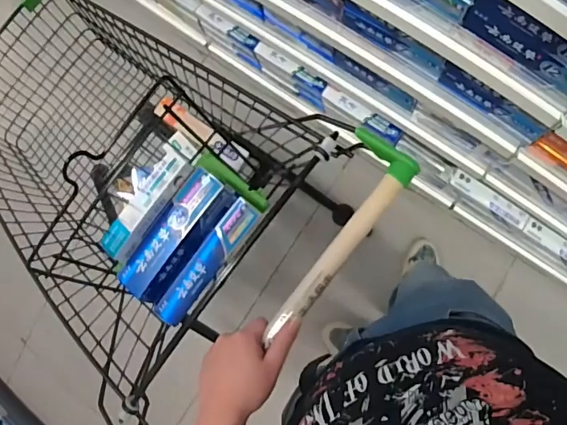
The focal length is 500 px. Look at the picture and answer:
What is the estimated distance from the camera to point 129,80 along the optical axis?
1118 millimetres

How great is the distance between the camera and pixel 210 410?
1.633 feet

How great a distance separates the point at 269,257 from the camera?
144.6 cm

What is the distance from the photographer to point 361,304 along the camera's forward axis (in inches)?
55.31

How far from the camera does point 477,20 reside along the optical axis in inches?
24.43

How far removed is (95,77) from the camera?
112.0 centimetres

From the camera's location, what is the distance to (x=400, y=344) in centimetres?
46.0
